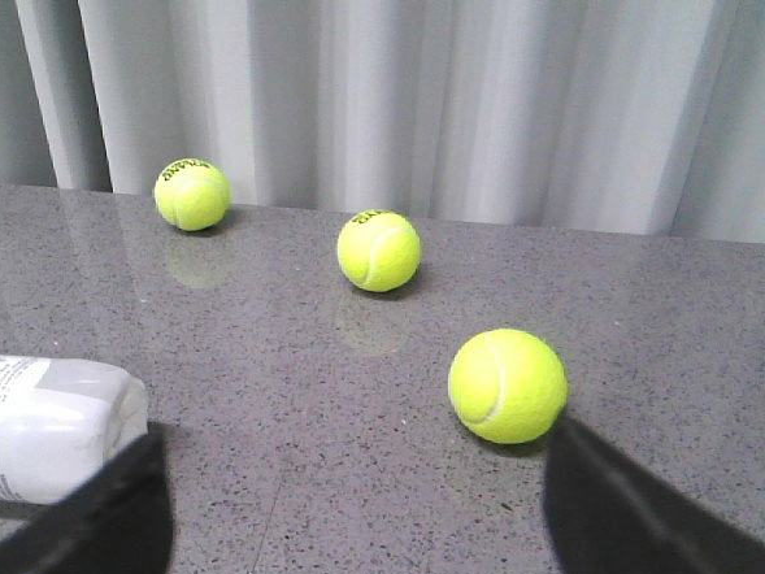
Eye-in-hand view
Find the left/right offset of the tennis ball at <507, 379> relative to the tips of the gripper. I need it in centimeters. 8.5 centimeters to the right
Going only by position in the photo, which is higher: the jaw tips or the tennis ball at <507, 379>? The tennis ball at <507, 379>
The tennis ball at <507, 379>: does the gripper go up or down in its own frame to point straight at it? Down
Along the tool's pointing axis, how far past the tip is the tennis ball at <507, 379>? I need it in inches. Around 8.6 inches
